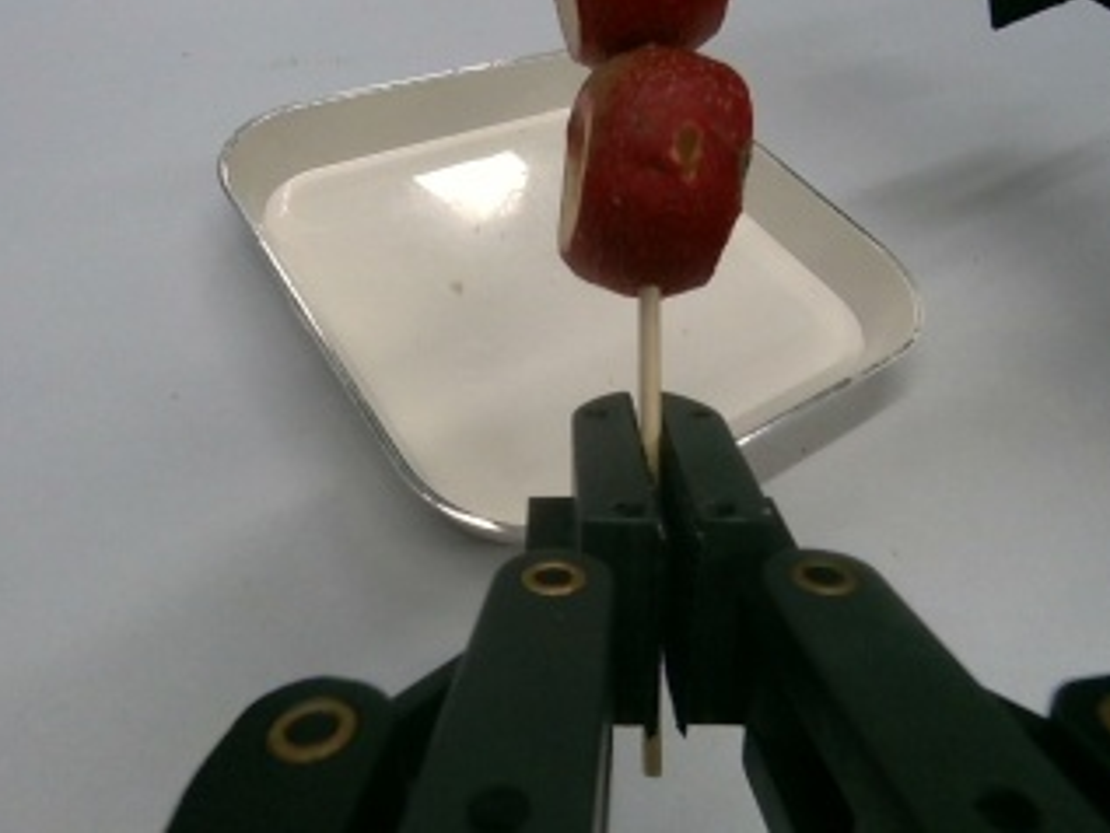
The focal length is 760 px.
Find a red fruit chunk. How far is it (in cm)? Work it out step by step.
Location: (660, 113)
Opposite edges: (645, 286), (668, 49)
Apparent size = sqrt((668 - 645)^2 + (286 - 49)^2) = 238 px
Physical size ≈ 2.3 cm
Distance from the camera = focal length * physical size / apparent size = 760 * 2.3 / 238 = 7.3 cm
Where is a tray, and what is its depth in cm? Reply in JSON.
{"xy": [393, 180], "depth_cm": 22.3}
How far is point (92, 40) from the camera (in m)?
0.25
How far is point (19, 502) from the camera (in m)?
0.15
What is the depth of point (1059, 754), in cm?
5.1
